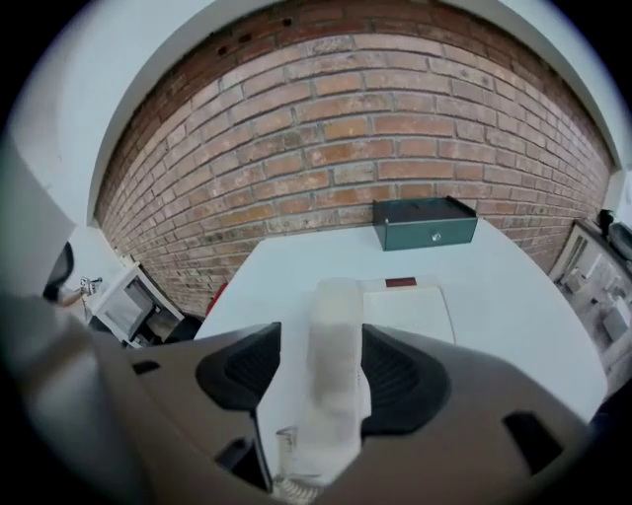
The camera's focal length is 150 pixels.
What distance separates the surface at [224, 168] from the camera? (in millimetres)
about 390 millimetres
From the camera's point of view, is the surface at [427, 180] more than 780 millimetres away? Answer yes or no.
no
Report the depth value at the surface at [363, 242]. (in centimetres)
about 38.9 centimetres
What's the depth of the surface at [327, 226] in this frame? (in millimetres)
about 473 millimetres
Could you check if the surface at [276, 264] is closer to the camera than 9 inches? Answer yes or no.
no
